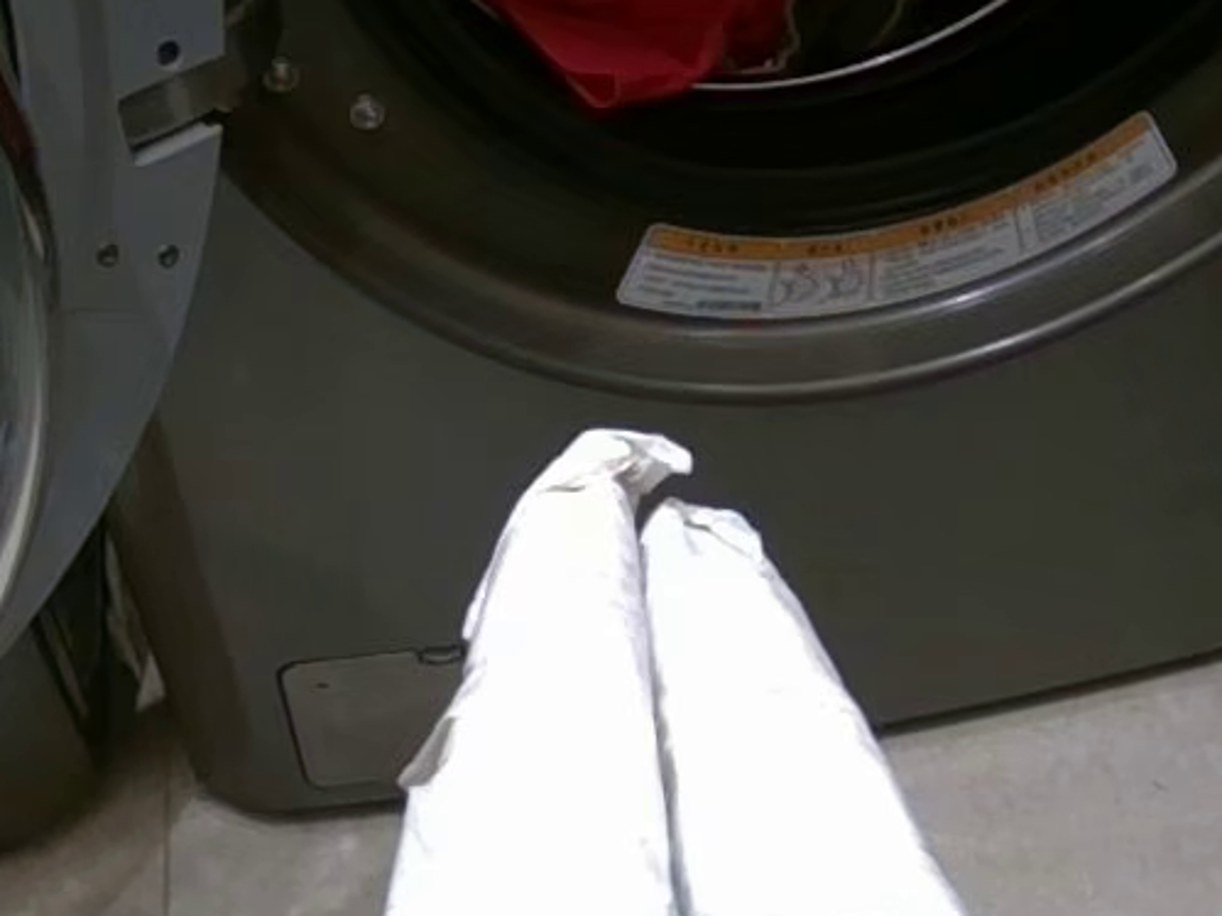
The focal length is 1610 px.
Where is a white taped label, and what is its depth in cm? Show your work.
Location: (699, 275)
Opposite edges: (621, 300), (1177, 173)
Apparent span = √((1177 − 621)² + (300 − 173)²) = 570 px
Real span ≈ 23.5 cm
Depth = focal length × real span ÷ apparent span = 1610 × 23.5 ÷ 570 = 66.4 cm
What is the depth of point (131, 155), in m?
0.479
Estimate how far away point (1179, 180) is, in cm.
66.2
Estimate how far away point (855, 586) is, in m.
0.784
